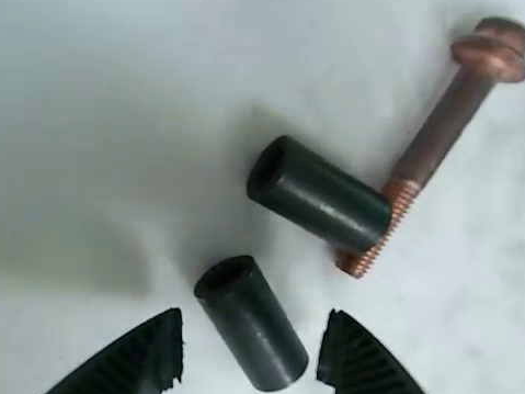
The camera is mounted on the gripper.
the black sleeve located at (x=257, y=324) real width - 0.019 m.
the black sleeve located at (x=257, y=324) camera range - 0.138 m.
line length the copper bolt located at (x=446, y=109) to the black sleeve located at (x=257, y=324) - 0.086 m.
distance camera to the copper bolt located at (x=446, y=109) - 0.149 m.
real length of the black sleeve located at (x=257, y=324) - 0.042 m.
